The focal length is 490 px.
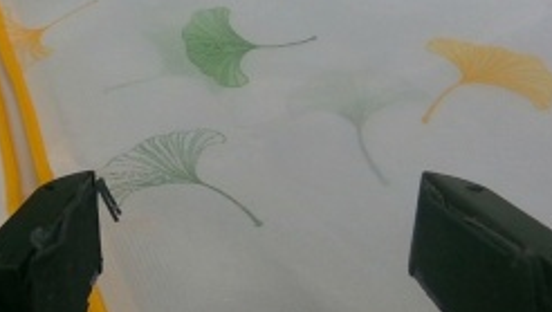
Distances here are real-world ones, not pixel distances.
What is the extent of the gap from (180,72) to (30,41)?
7.9 centimetres

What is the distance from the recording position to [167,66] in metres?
0.22

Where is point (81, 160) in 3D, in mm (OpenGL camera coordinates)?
(-75, -2, -181)

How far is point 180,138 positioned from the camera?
0.19m

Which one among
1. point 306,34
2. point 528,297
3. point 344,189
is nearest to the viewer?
point 528,297

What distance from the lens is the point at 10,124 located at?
191mm

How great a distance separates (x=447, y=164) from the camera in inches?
7.49

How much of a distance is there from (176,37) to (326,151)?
95 mm

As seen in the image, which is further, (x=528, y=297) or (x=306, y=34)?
(x=306, y=34)

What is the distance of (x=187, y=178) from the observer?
178mm

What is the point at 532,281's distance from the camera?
7.1cm

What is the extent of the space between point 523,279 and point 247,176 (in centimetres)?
11.8

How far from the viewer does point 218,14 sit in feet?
0.80

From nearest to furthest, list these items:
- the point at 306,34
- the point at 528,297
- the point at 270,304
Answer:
the point at 528,297, the point at 270,304, the point at 306,34

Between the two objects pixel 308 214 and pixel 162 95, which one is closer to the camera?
pixel 308 214

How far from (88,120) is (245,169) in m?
0.07

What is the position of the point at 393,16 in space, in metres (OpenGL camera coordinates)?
(0.056, 0.067, -0.248)

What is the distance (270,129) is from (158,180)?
5.0 cm

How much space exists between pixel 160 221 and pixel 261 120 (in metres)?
0.06

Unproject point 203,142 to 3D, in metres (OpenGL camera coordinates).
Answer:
(-0.029, 0.005, -0.190)

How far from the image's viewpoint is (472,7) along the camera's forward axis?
0.26 m

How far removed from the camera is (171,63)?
0.22m
